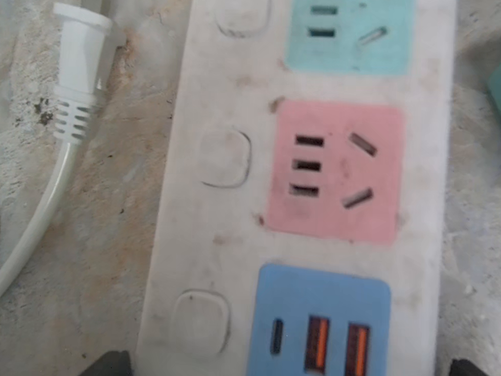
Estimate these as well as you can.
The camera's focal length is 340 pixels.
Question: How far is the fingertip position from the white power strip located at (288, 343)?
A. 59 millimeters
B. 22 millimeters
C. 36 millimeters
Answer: B

